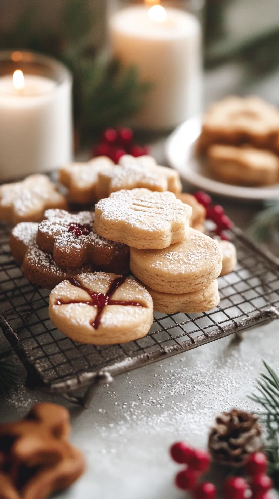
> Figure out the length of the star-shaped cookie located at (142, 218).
About 5.6 centimeters, I think.
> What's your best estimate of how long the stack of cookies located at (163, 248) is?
I'd guess 9.0 centimeters.
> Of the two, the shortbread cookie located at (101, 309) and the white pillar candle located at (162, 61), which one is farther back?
Looks like the white pillar candle.
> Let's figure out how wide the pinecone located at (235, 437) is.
Just about 3.1 centimeters.
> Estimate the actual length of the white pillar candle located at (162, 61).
Roughly 11.0 centimeters at its longest.
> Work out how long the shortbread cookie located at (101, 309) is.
Approximately 5.9 centimeters.
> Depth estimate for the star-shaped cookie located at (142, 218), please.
Looks like 51.4 centimeters.
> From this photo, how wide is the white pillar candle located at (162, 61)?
About 6.9 centimeters, judging by the image.
